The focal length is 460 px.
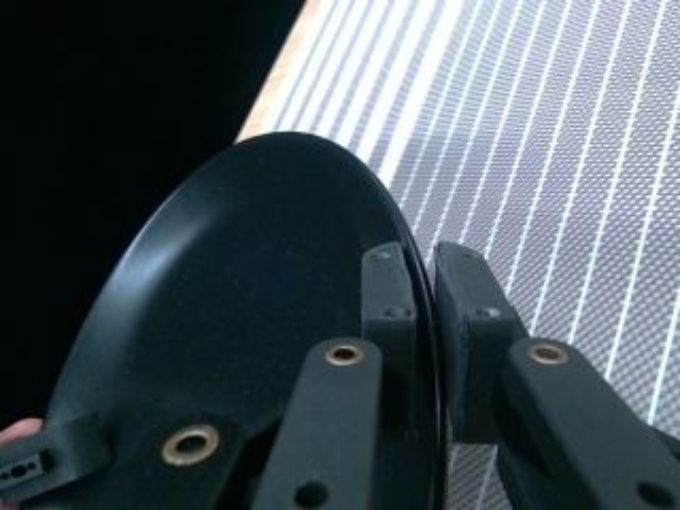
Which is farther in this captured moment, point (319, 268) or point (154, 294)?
point (154, 294)

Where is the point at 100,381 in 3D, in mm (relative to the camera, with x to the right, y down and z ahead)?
(-110, 58, 223)

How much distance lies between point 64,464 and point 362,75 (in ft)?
0.79

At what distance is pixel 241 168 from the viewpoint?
21.7cm

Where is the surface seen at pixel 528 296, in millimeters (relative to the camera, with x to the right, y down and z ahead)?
(63, 14, 149)

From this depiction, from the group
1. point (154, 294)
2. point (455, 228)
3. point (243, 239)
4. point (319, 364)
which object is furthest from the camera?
point (154, 294)

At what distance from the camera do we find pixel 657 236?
128 millimetres

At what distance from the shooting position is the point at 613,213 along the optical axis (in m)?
0.14

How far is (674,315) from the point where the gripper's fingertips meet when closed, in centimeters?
7.3

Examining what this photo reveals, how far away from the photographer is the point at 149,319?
23.3 cm

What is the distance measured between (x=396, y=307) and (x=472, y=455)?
0.09 metres

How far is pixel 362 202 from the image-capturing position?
15.9 centimetres

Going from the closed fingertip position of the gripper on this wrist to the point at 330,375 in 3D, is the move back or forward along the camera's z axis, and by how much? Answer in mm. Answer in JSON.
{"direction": "back", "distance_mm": 46}

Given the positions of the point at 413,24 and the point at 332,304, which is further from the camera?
the point at 413,24

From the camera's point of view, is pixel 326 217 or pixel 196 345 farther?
pixel 196 345

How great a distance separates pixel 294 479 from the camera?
49 mm

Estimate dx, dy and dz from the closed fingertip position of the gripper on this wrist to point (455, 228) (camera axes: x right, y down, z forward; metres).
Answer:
(0.027, -0.017, 0.070)

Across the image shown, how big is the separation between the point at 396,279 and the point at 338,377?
0.03 meters

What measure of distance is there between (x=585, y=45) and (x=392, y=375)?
0.17m

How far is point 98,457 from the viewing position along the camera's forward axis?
19.9 centimetres

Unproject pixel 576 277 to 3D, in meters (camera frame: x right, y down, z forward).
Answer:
(0.075, 0.007, 0.140)

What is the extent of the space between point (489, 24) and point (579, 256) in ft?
0.43

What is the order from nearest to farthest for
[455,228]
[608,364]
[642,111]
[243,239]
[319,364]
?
[319,364] < [608,364] < [642,111] < [455,228] < [243,239]

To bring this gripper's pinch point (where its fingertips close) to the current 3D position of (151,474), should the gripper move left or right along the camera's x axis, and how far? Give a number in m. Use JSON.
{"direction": "left", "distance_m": 0.039}

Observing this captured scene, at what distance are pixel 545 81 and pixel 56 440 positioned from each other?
0.24 meters

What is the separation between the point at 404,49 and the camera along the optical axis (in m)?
0.25

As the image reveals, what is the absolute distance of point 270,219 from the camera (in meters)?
0.20
